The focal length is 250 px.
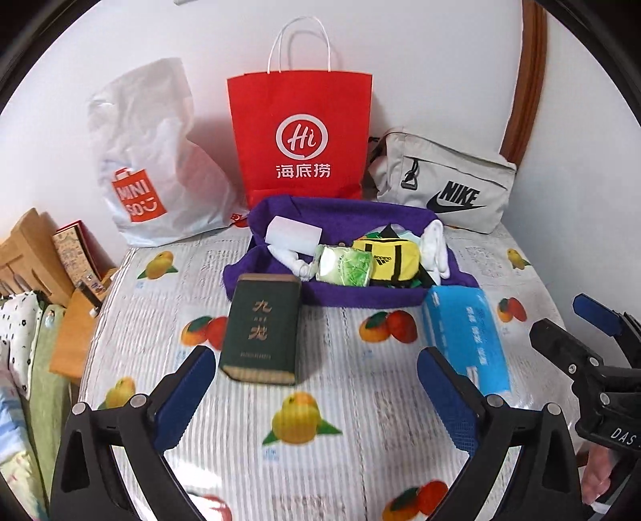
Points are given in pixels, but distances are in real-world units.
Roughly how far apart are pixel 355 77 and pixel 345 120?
0.259 ft

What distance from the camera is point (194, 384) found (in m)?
0.084

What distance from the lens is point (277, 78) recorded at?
10.96 inches

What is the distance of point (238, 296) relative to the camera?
10.82 inches

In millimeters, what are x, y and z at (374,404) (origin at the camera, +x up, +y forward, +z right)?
(-147, 257, 68)

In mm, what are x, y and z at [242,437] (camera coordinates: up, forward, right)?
(-178, 226, -83)

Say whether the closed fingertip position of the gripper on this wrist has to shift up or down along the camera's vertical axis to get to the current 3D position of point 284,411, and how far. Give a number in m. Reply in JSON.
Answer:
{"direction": "down", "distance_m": 0.117}

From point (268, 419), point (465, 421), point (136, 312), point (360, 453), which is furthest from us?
point (136, 312)

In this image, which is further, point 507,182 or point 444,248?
point 507,182

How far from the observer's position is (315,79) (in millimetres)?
283

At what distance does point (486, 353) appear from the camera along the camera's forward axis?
0.232 metres

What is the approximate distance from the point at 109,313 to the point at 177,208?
22.2 cm

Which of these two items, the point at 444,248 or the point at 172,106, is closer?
the point at 172,106

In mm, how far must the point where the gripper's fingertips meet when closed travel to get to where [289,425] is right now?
172

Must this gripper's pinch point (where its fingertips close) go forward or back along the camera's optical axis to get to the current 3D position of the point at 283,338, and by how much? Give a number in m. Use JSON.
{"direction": "forward", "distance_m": 0.113}

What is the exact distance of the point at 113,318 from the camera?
308 millimetres

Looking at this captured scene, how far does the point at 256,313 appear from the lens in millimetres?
261

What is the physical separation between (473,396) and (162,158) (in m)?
0.406

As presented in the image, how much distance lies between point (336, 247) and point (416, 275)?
124 millimetres

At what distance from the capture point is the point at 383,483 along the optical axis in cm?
19.3

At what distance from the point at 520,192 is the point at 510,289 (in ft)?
1.308

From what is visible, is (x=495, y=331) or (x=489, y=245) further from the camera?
(x=489, y=245)

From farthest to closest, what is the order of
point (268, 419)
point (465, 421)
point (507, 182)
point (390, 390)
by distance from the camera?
point (507, 182) → point (390, 390) → point (268, 419) → point (465, 421)

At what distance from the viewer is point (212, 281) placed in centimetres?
36.6

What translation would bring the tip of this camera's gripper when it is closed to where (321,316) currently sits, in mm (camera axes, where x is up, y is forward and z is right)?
(-17, 202, 8)

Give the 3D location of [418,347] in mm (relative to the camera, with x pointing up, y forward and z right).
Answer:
(-93, 305, 139)

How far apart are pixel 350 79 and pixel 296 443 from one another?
498 mm
